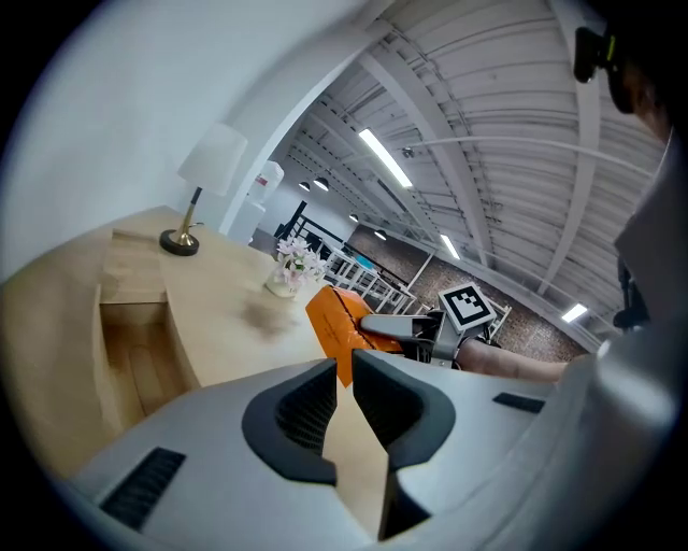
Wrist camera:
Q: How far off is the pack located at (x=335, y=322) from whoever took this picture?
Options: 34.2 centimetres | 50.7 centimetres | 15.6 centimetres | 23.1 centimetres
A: 23.1 centimetres
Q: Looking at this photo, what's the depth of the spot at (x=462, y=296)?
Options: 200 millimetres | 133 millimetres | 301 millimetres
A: 200 millimetres
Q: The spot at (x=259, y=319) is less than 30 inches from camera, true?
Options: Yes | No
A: Yes
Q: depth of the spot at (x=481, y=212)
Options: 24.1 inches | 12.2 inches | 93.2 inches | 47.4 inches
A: 93.2 inches
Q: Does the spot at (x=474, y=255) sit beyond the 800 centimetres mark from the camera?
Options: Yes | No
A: No
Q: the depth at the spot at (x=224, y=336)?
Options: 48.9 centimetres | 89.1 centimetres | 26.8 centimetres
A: 26.8 centimetres
